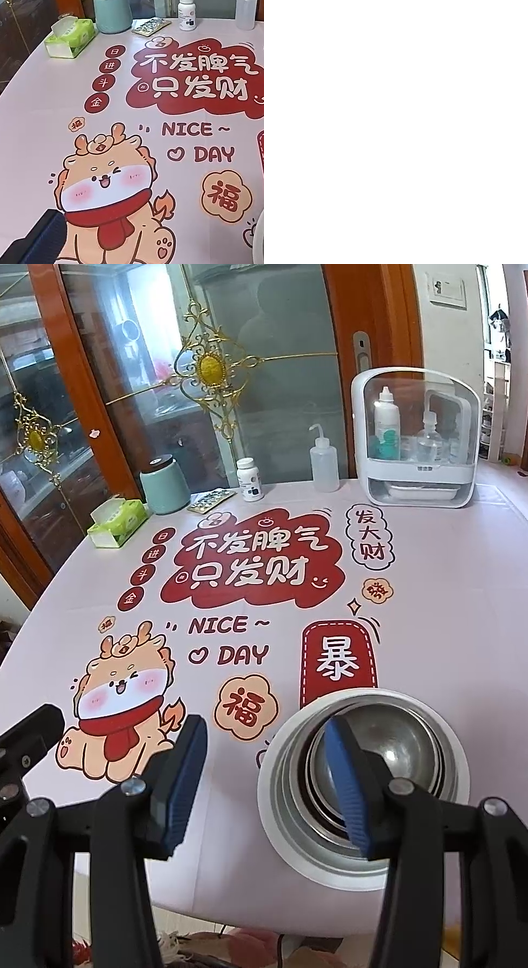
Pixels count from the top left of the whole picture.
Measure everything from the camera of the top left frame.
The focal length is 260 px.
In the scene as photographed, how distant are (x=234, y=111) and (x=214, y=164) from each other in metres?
0.13

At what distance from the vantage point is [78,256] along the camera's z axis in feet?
1.16

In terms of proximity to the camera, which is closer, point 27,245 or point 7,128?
point 27,245

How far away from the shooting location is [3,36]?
3.346 ft

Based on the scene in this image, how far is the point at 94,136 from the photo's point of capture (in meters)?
0.50

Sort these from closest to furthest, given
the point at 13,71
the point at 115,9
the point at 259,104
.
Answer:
the point at 259,104 < the point at 115,9 < the point at 13,71

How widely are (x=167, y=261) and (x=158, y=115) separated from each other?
0.918 ft

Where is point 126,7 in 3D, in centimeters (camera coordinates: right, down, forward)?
(-2.4, -37.7, 72.9)

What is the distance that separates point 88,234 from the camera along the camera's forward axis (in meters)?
0.38

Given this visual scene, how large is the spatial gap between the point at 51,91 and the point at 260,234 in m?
0.55

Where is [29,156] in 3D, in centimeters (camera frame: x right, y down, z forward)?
(-21.1, 4.8, 50.0)

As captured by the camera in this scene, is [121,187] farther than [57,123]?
No

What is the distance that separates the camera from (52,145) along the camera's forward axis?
0.51 m

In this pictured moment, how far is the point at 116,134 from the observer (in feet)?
1.63

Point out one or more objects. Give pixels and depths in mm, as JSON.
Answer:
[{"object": "pill bottle", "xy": [187, 13], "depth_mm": 672}, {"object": "squeeze bottle", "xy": [245, 9], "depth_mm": 644}, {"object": "green canister", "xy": [113, 9], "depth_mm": 704}, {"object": "tissue box", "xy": [70, 39], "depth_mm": 681}]

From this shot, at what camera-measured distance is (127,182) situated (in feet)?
1.40

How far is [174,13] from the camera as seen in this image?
81.9 centimetres

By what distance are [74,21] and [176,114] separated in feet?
1.51
